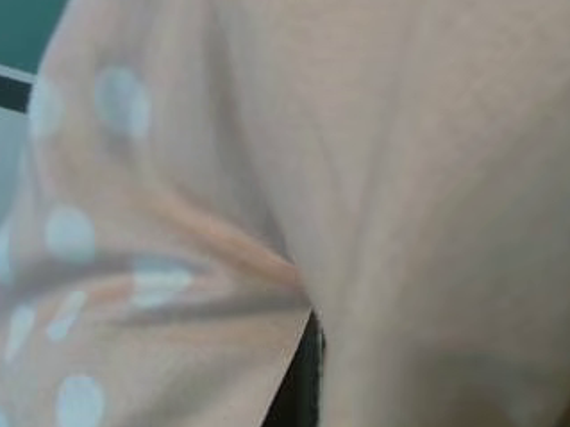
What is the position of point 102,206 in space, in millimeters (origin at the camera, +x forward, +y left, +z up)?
(119, 29, 1)

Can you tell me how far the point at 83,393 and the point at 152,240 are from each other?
0.03 metres

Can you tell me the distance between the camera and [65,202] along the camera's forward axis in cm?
12.2

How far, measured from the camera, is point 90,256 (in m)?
0.12

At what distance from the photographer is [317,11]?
61 mm

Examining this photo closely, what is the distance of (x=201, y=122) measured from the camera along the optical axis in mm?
105

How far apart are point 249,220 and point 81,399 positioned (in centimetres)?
3.7

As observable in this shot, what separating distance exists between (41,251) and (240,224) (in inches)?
1.44

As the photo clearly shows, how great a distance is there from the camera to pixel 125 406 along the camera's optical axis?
0.340 ft

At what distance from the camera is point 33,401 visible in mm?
123

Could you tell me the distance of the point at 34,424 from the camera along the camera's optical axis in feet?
0.40

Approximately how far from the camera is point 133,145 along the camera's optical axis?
0.12 meters

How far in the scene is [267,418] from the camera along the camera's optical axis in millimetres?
66

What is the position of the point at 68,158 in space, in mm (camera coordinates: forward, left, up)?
(122, 36, 9)

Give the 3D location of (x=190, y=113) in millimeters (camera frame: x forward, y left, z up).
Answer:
(106, 14, 14)

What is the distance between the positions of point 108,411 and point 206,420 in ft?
0.05
